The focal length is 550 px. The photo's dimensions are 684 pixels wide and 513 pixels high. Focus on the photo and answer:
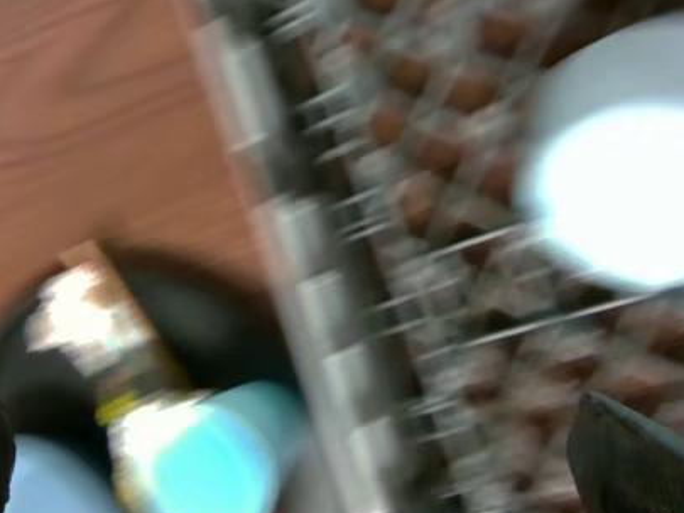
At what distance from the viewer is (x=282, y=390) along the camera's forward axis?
1.206 ft

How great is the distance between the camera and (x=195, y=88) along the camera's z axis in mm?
376

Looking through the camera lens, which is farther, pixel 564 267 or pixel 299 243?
pixel 564 267

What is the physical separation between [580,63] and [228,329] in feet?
0.861

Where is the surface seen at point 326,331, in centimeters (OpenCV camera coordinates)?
(-0.8, 3.7, 27.3)

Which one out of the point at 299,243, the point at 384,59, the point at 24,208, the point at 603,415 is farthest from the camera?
the point at 24,208

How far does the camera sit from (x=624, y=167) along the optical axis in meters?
0.222

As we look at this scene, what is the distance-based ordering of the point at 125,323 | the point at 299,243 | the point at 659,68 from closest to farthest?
1. the point at 659,68
2. the point at 299,243
3. the point at 125,323

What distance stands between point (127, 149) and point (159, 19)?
9.7 centimetres

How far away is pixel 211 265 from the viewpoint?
15.02 inches

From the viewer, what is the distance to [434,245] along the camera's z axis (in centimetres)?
33.4

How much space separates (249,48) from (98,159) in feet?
0.580

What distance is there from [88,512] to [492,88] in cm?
42.2

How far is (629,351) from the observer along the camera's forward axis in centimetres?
31.4

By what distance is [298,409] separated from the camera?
0.363 metres

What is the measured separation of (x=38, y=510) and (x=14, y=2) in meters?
0.412

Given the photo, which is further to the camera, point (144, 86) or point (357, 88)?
point (144, 86)

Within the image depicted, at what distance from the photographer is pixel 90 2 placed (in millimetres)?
393

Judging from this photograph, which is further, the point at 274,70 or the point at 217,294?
the point at 217,294

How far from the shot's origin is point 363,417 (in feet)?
0.922

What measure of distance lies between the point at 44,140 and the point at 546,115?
0.364 metres

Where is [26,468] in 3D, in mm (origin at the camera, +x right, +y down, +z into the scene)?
(-256, 173, 425)

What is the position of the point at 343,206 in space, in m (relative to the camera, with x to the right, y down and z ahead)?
(0.000, -0.031, 0.344)
